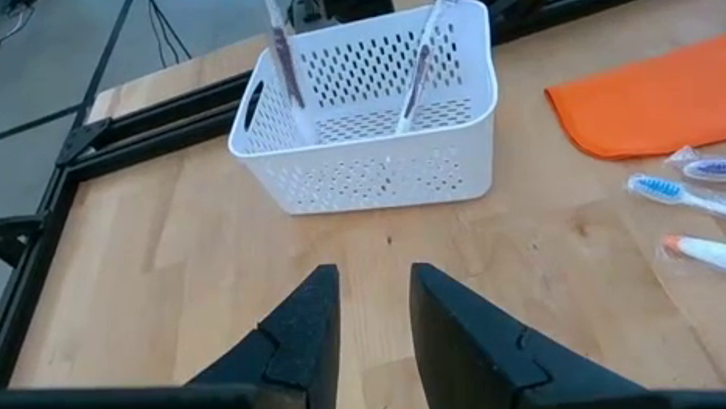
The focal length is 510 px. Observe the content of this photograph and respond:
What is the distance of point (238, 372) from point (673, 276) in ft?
1.041

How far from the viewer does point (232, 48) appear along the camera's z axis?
630 millimetres

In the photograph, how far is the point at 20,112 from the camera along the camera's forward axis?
2.616 metres

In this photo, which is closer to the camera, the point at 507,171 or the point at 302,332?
the point at 302,332

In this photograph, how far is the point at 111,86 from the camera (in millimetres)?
2494

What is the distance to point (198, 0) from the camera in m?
2.816

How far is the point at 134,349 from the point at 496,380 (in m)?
0.383

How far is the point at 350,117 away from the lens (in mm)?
473

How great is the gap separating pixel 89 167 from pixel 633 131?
20.52 inches

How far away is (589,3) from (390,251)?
30.2 cm

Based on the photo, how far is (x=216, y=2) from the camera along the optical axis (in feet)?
8.934

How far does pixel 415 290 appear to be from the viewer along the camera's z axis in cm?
9.9

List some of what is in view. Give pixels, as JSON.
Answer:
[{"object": "wrapped toothbrush", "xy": [277, 61]}]

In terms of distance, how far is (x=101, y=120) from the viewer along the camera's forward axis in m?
0.573

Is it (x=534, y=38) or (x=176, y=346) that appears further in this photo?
(x=534, y=38)

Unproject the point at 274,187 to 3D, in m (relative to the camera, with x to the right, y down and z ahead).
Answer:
(-0.069, -0.013, 0.386)

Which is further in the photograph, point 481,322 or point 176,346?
point 176,346

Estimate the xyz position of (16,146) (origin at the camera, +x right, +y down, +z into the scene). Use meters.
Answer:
(-1.751, -0.290, 2.392)
